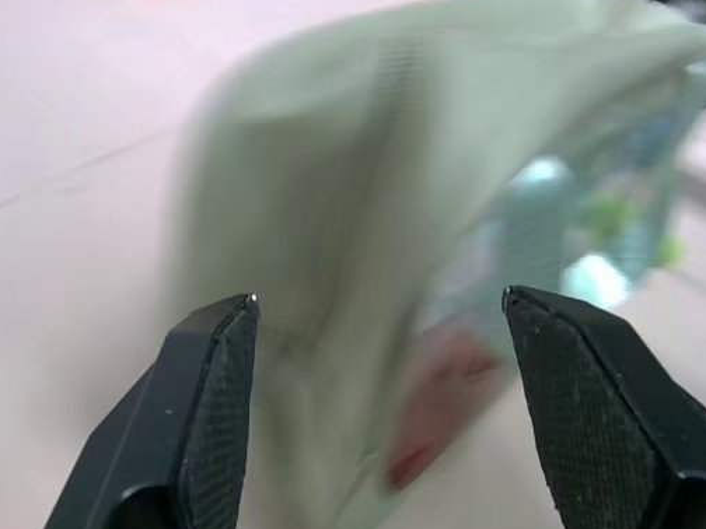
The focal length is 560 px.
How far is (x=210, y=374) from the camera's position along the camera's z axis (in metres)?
0.069

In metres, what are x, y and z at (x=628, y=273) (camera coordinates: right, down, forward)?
(0.125, 0.004, 0.253)

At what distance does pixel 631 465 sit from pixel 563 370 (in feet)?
0.062

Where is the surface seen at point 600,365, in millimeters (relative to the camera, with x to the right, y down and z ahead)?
(31, 13, 70)

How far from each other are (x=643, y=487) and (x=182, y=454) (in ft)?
0.165

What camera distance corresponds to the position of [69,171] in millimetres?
316

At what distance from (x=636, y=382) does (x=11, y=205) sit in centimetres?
31.1

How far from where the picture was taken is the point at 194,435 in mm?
61

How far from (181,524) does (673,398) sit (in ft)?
0.189

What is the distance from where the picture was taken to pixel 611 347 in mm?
73

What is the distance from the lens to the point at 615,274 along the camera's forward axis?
24.8 cm

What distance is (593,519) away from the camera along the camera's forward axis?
0.071 meters

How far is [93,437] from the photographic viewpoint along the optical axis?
6.3cm

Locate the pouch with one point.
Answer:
(446, 181)

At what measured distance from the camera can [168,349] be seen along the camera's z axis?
0.074 m
